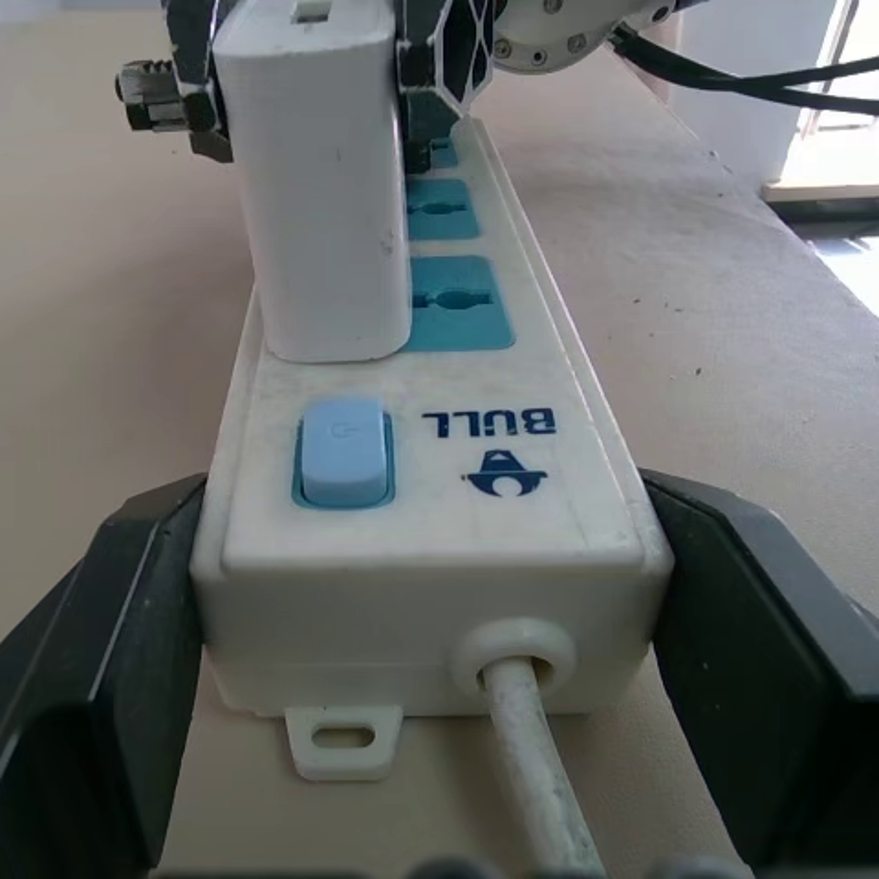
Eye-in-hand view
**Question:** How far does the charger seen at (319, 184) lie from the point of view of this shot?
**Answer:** 0.096 meters

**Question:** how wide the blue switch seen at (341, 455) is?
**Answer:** 0.012 meters

